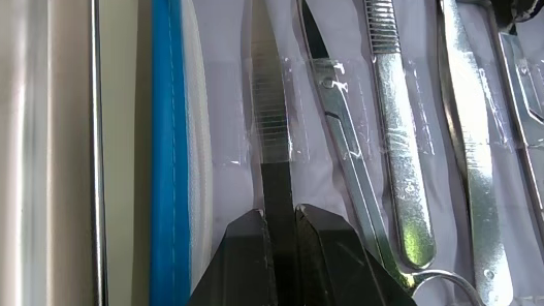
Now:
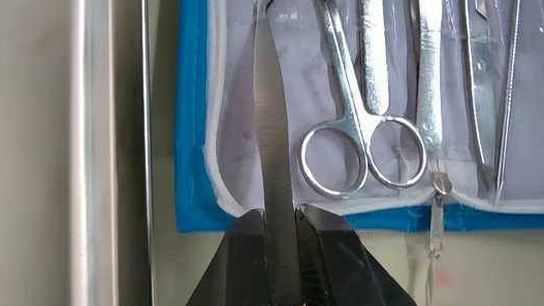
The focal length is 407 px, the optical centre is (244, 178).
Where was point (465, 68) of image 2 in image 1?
[527, 187]
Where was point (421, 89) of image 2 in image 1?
[476, 222]
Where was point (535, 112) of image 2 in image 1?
out of view
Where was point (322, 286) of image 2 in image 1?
on the gripper
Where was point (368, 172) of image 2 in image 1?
out of view
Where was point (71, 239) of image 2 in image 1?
out of view
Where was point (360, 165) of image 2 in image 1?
out of view
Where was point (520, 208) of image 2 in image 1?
out of view
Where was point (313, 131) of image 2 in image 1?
hidden
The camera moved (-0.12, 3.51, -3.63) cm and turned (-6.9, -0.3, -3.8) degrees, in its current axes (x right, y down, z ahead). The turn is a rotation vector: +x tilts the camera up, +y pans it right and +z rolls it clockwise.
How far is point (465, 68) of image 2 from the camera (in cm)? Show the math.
In image 1: (527, 187)
Lens distortion: small
With the camera's turn undone = (527, 187) rotated by (6.9, 0.3, 3.8) degrees = (531, 157)
Disparity in y = 157 - 68 = 89 px
Pixels from centre = 157 - 178 = -21 px
Depth = (focal length * move down - pixels from centre * move ahead) / disparity = (407 * 3.51 - (-21) * (-3.63)) / 89 = (1428.57 - 76.23) / 89 = 1352.34 / 89 = 15.2 cm
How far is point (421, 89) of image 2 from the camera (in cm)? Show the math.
In image 1: (476, 222)
Lens distortion: small
With the camera's turn undone = (476, 222) rotated by (6.9, 0.3, 3.8) degrees = (475, 188)
Disparity in y = 188 - 89 = 99 px
Pixels from centre = 188 - 178 = 10 px
Depth = (focal length * move down - pixels from centre * move ahead) / disparity = (407 * 3.51 - 10 * (-3.63)) / 99 = (1428.57 - (-36.3)) / 99 = 1464.87 / 99 = 14.8 cm
